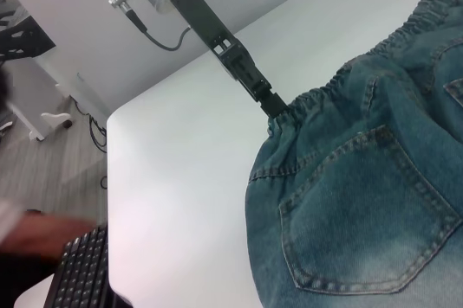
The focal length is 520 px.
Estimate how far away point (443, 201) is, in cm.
36.7
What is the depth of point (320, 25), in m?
0.707
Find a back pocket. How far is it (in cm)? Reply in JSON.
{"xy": [365, 223], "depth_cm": 38.5}
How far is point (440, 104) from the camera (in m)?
0.434
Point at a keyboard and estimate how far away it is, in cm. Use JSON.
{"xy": [81, 281], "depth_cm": 74.1}
